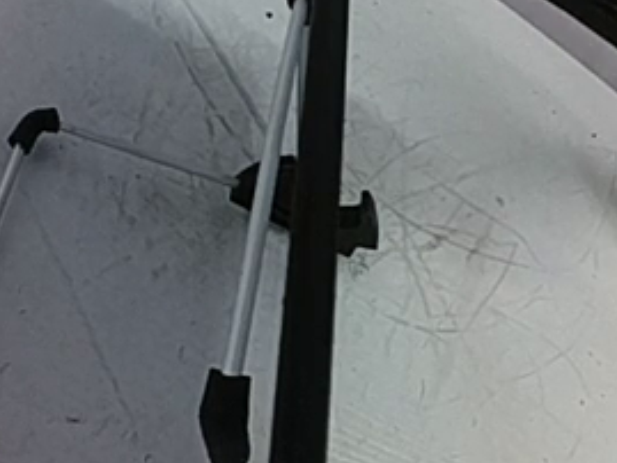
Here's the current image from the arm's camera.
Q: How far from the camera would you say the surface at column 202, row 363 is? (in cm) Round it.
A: Approximately 31 centimeters.
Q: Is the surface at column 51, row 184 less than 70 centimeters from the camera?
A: yes
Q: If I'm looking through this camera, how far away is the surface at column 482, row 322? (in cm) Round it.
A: Somewhere near 40 centimeters.
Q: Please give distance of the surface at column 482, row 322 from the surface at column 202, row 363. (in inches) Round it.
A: ~6 inches
